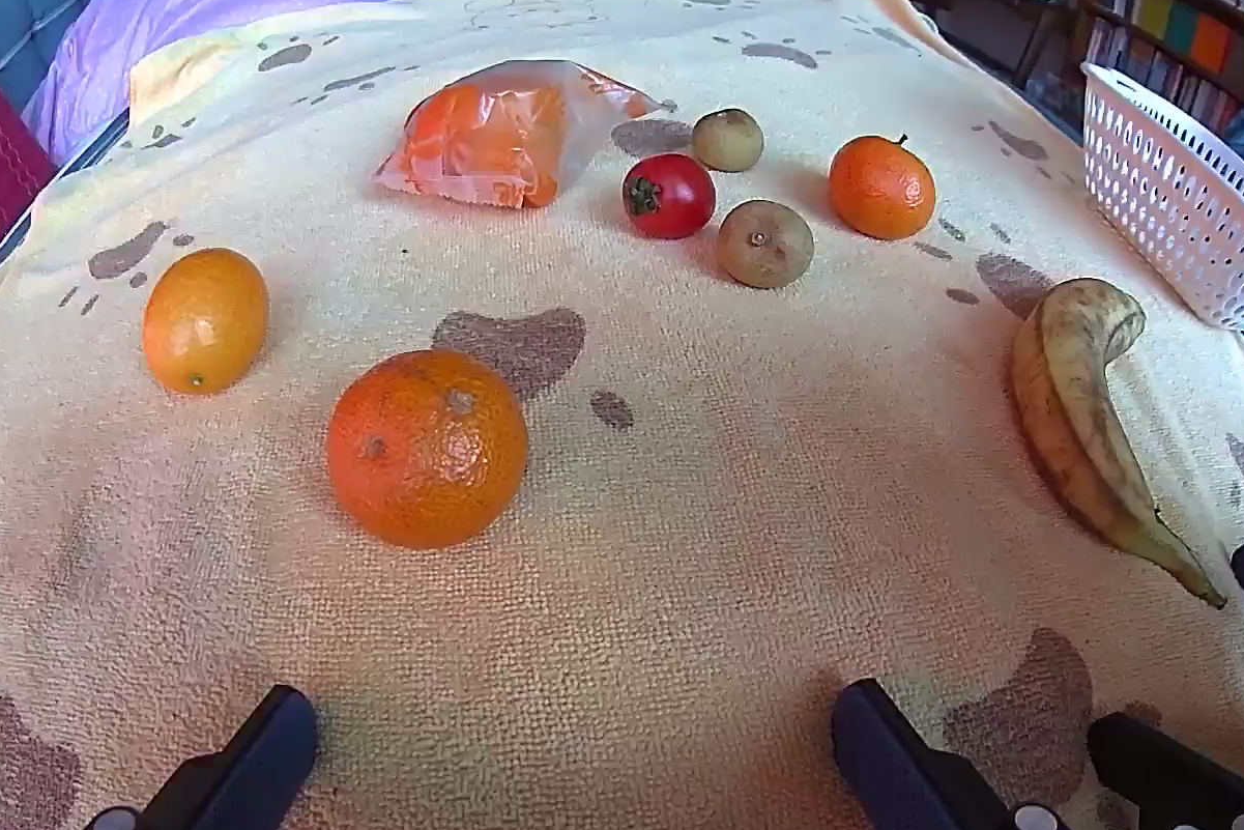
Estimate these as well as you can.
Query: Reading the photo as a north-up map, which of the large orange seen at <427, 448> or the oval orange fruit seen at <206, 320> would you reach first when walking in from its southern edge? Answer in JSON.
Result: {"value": "the large orange"}
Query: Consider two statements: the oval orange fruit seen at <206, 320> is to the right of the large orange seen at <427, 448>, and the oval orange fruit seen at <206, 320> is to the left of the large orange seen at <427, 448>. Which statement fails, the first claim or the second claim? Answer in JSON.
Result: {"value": "the first claim"}
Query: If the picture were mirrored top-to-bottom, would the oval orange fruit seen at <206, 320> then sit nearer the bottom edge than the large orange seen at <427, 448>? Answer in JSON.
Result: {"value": "yes"}
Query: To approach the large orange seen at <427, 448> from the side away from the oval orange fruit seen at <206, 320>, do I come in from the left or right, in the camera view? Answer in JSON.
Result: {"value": "right"}
